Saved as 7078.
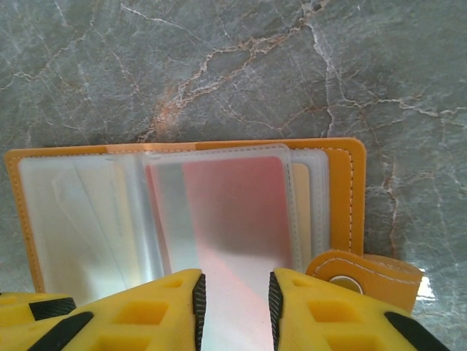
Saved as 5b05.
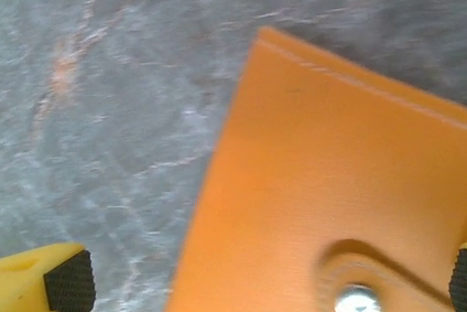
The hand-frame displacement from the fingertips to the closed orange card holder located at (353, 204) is 20 millimetres right, 4 millimetres up and 14 millimetres forward.
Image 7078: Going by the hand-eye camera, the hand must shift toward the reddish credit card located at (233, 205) up.
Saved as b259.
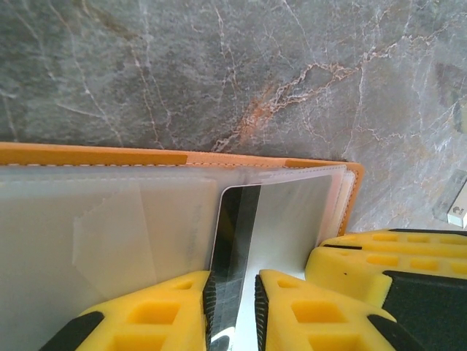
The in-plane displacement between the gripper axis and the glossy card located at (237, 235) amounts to 1 millimetre right and 12 millimetres up.
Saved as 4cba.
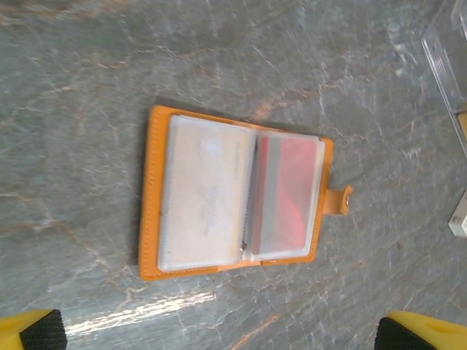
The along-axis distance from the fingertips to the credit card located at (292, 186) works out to 164 millimetres.
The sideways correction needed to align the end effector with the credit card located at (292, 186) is 54 millimetres right.
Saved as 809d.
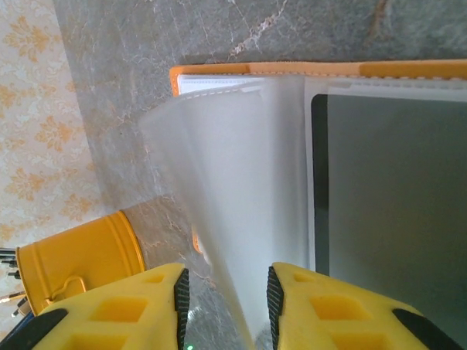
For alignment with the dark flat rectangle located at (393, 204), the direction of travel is right.
